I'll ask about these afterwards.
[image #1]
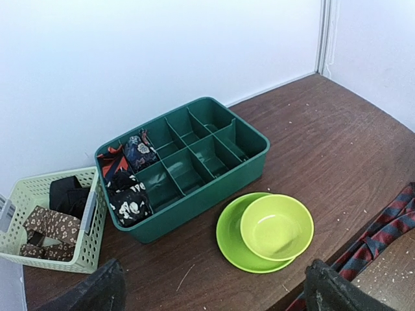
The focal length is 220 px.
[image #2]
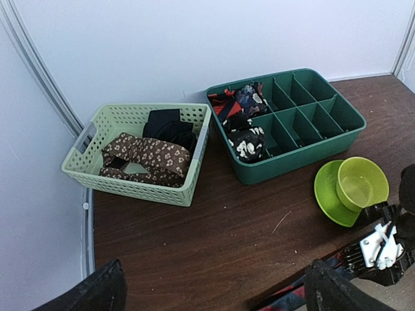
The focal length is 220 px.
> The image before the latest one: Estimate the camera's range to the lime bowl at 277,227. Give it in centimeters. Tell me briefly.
It's roughly 34.9 cm from the lens.
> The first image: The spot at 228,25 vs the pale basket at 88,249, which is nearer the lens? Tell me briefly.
The pale basket at 88,249 is closest.
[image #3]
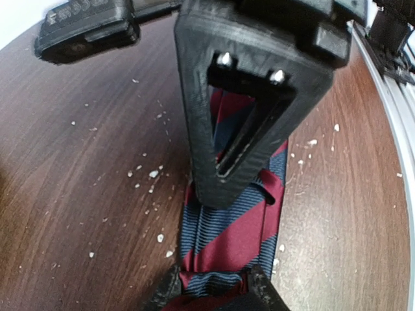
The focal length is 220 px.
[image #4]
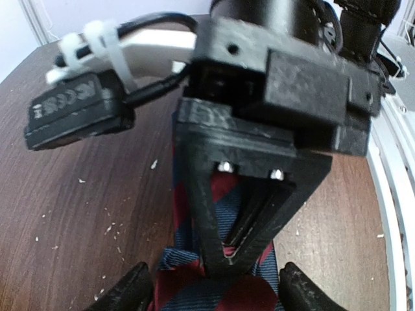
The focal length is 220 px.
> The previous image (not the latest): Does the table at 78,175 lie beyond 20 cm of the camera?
No
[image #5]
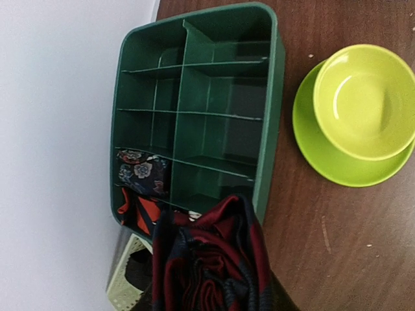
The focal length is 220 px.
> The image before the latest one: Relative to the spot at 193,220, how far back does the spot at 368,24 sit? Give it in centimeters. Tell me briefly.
Roughly 10.5 cm.
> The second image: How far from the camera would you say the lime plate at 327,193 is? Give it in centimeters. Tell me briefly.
Looks like 38.3 cm.
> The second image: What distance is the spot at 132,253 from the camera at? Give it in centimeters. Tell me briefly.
36.0 cm, roughly.
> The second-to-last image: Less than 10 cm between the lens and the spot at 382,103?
No
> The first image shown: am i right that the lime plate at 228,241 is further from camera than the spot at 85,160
No
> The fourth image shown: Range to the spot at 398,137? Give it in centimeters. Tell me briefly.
Its depth is about 17.1 cm.
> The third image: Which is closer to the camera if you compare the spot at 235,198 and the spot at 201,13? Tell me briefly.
Pretty sure it's the spot at 201,13.
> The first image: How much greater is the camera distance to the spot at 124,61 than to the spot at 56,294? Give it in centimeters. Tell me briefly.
The spot at 124,61 sits 12.5 cm further back.
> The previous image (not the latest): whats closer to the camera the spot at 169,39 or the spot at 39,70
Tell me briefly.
The spot at 169,39, by the look of it.
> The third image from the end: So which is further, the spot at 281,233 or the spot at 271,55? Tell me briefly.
The more distant is the spot at 281,233.
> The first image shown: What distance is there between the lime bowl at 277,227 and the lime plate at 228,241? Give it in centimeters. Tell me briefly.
8.7 cm
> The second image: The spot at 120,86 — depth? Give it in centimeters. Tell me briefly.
Depth: 48.3 cm.
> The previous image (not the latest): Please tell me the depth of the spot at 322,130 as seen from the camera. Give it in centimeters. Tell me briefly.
Close to 6.6 cm.
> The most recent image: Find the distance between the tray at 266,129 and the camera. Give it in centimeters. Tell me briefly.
The camera is 19.1 cm from the tray at 266,129.
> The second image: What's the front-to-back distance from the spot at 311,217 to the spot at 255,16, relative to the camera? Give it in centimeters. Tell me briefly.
Something like 6.2 cm.
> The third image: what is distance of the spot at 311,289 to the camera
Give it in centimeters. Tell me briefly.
9.5 cm or so.
